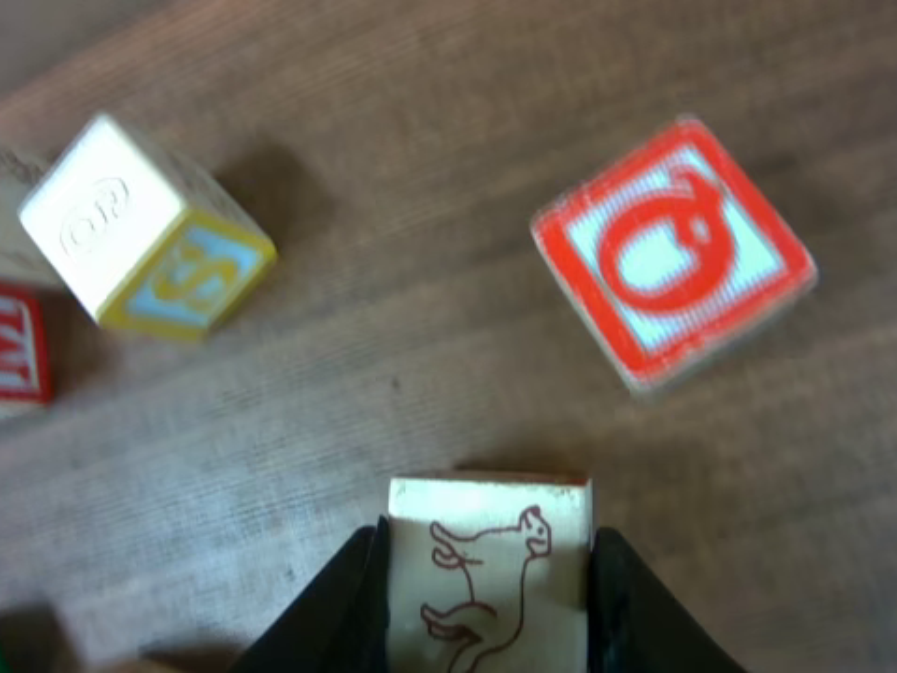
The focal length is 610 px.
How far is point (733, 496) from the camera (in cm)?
10.8
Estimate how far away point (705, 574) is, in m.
0.107
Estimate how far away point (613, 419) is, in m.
0.115
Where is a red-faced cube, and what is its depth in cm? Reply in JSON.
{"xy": [671, 249], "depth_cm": 8.8}
